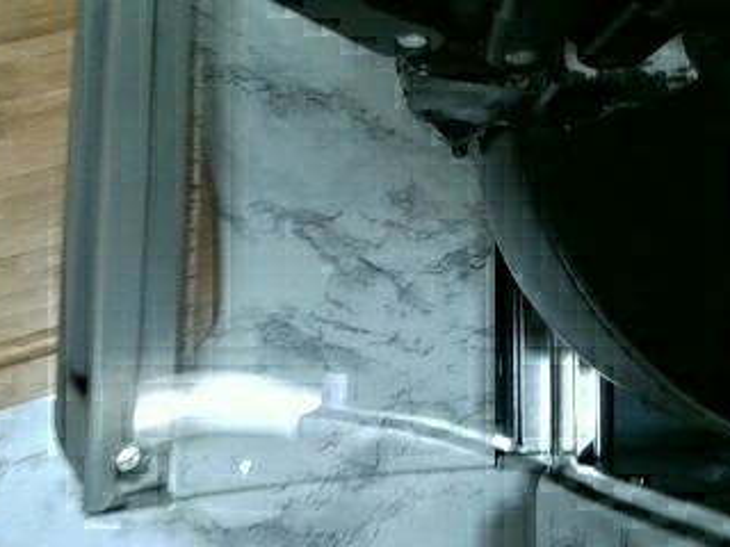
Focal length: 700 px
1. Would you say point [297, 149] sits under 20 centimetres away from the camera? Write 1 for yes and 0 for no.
0
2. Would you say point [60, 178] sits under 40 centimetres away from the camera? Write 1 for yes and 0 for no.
1
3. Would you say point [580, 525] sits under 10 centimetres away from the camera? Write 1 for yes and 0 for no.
0
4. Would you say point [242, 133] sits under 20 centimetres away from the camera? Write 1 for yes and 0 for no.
0
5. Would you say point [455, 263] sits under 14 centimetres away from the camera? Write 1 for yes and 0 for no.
0
